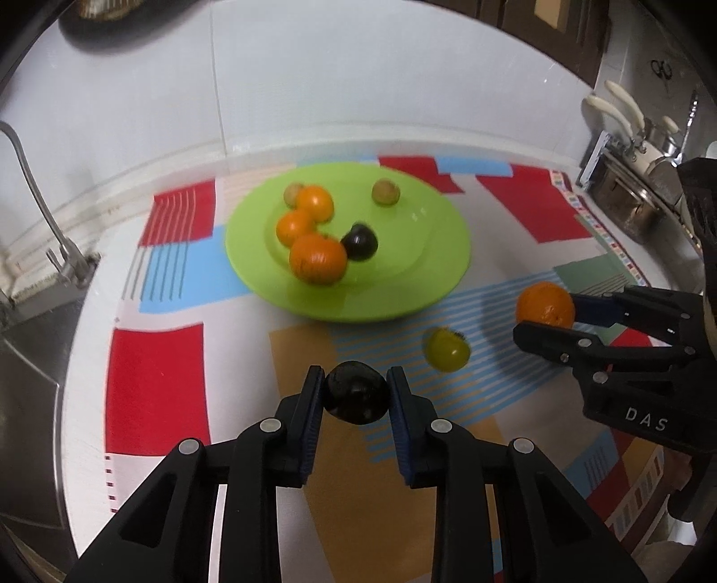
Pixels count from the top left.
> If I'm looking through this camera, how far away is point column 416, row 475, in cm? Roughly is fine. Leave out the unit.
6
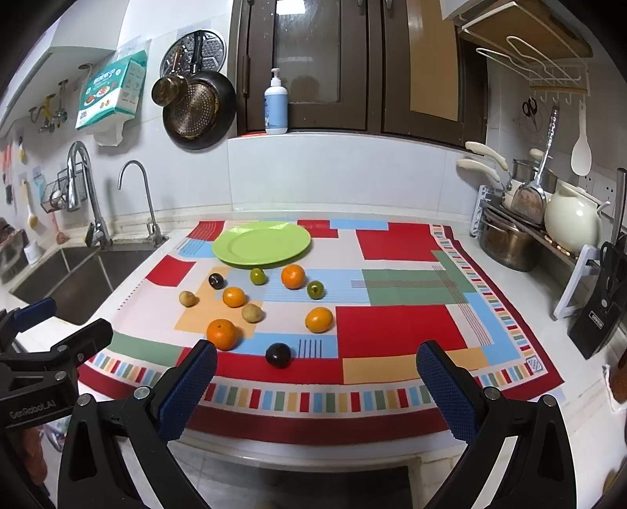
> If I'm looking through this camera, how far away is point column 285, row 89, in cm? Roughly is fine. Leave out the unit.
48
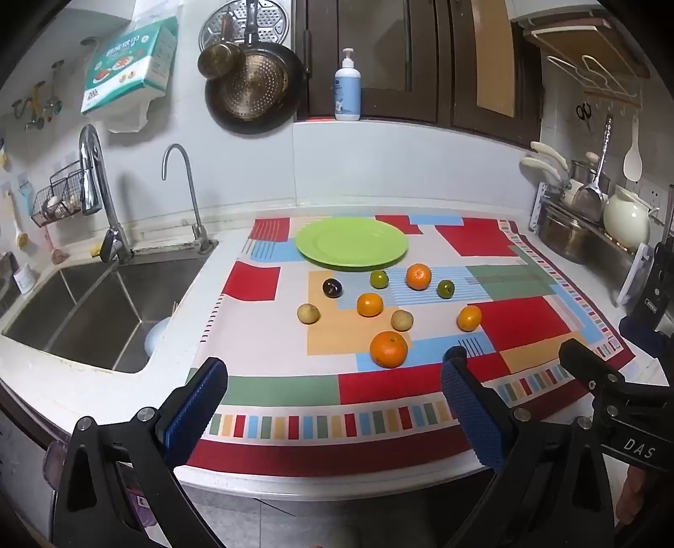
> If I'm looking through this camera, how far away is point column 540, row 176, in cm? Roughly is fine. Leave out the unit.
55
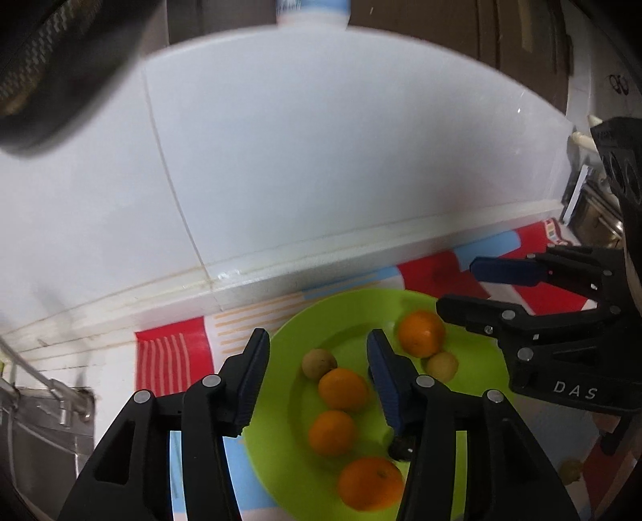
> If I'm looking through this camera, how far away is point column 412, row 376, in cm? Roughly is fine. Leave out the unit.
8
